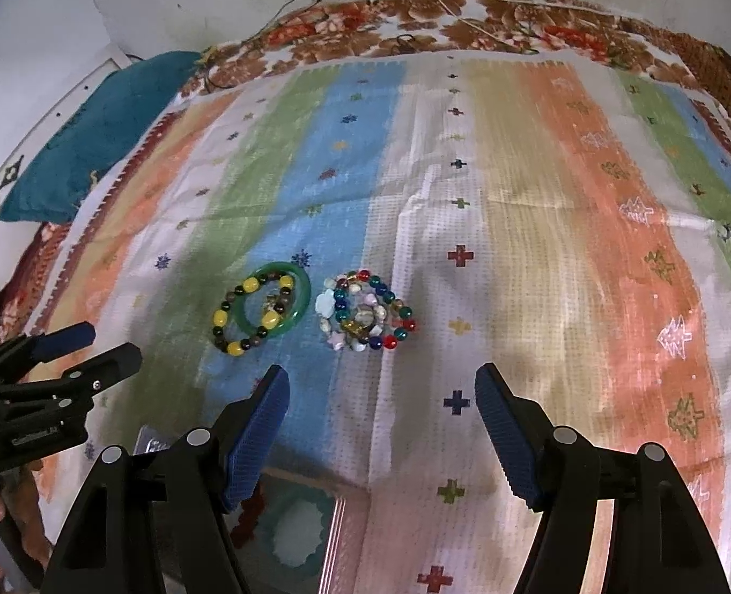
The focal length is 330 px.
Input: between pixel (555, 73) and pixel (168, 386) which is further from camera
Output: pixel (555, 73)
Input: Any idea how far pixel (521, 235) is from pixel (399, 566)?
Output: around 0.258 m
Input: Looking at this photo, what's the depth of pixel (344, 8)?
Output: around 0.600 m
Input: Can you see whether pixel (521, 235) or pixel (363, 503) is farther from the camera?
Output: pixel (521, 235)
